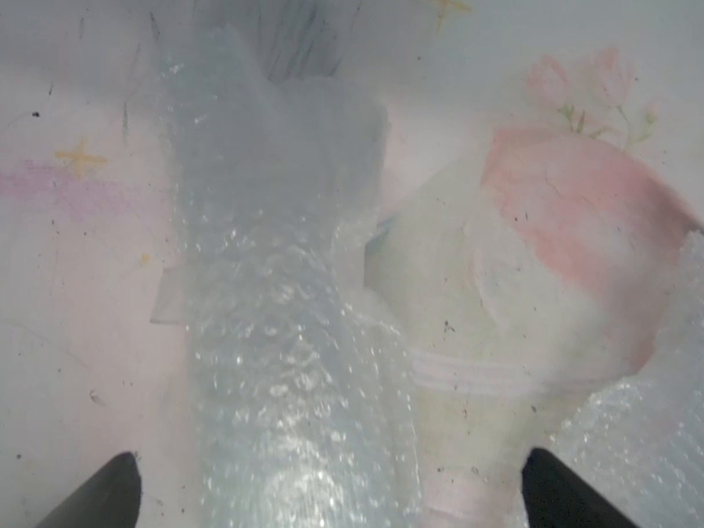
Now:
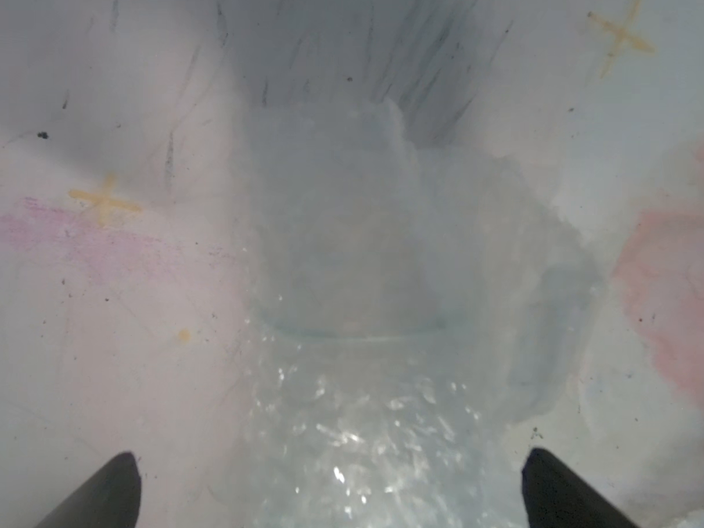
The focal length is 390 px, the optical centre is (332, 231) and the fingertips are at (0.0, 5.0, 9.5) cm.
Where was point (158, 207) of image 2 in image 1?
[119, 158]
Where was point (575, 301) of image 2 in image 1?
[455, 208]
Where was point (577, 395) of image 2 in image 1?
[476, 289]
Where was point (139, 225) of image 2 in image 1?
[106, 173]
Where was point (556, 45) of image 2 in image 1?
[397, 14]
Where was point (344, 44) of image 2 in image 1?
[242, 30]
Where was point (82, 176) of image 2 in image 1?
[63, 141]
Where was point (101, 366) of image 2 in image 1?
[83, 289]
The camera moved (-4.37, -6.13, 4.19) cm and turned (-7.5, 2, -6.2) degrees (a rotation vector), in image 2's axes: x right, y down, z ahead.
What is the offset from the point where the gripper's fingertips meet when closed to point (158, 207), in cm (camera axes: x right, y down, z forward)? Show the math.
Match in image 1: (119, 158)
Lens distortion: small
Without the rotation = (119, 158) rotated by (7.5, -2, 6.2) degrees = (105, 76)
Disparity in y = 76 - 207 = -131 px
Pixels from centre = 76 - 231 = -155 px
Depth = (focal length · move down - pixels from centre · move ahead) / disparity = (390 · (-6.13) - (-155) · 4.19) / (-131) = (-2390.7 - (-649.45)) / (-131) = -1741.25 / (-131) = 13.3 cm
Right of the camera = (x - centre x) · depth / focal length = (158 - 332) · 13.3 / 390 = -5.9 cm
Down from the camera = (y - centre y) · depth / focal length = (207 - 231) · 13.3 / 390 = -0.8 cm
Offset = (right, down, depth) - fingertips = (-5.9, -0.8, 13.3) - (0.0, 5.0, 9.5) = (-5.9, -5.8, 3.8) cm
Between the fingers? no
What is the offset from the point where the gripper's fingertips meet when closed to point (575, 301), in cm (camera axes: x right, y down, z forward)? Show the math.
Match in image 1: (455, 208)
Lens distortion: small
Without the rotation = (455, 208) rotated by (7.5, -2, 6.2) degrees = (446, 170)
Disparity in y = 170 - 301 = -131 px
Pixels from centre = 170 - 231 = -61 px
Depth = (focal length · move down - pixels from centre · move ahead) / disparity = (390 · (-6.13) - (-61) · 4.19) / (-131) = (-2390.7 - (-255.59)) / (-131) = -2135.11 / (-131) = 16.3 cm
Right of the camera ≈ 10.2 cm
Down from the camera ≈ 2.7 cm
Offset = (right, down, depth) - fingertips = (10.2, 2.7, 16.3) - (0.0, 5.0, 9.5) = (10.2, -2.3, 6.8) cm
Between the fingers? no
